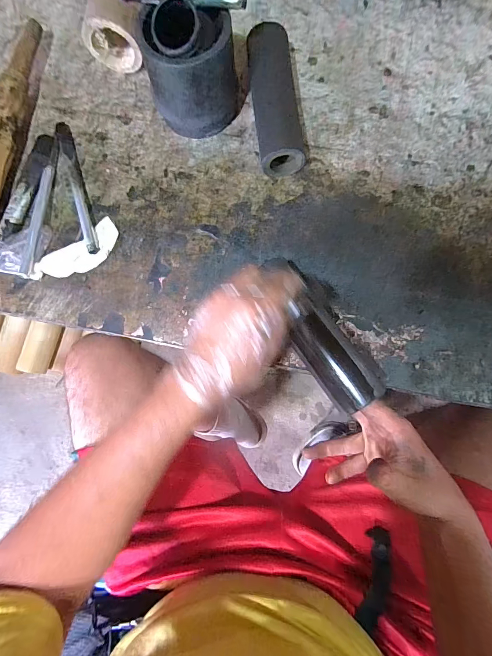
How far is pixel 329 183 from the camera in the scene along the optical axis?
0.415 metres

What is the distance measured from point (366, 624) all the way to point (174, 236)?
1.606ft

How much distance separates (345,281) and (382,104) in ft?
0.804

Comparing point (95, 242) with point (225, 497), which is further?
point (225, 497)

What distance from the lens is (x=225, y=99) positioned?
0.398 meters

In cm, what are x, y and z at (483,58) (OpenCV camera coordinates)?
(31.4, -35.5, 42.9)

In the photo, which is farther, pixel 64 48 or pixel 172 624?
pixel 64 48

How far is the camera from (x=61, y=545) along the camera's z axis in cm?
25.4

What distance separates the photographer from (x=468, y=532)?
0.917ft

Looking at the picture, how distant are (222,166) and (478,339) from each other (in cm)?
38.1

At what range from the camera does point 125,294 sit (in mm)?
403

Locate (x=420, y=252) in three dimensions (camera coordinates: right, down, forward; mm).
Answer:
(214, -93, 399)

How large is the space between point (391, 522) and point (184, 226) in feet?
1.514

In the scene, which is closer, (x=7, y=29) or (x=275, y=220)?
(x=275, y=220)

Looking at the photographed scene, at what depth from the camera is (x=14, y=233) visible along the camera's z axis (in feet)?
1.348

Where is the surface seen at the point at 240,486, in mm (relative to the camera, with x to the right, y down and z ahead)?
(-8, 234, 482)

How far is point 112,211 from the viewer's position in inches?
16.43

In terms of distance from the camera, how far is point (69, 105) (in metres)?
0.443

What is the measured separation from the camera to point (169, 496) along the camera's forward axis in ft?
1.411

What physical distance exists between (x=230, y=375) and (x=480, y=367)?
306 mm

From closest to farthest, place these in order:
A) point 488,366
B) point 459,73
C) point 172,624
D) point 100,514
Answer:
point 100,514
point 172,624
point 488,366
point 459,73

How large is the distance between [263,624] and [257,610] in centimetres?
1.4

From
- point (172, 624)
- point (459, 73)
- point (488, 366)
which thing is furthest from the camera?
point (459, 73)
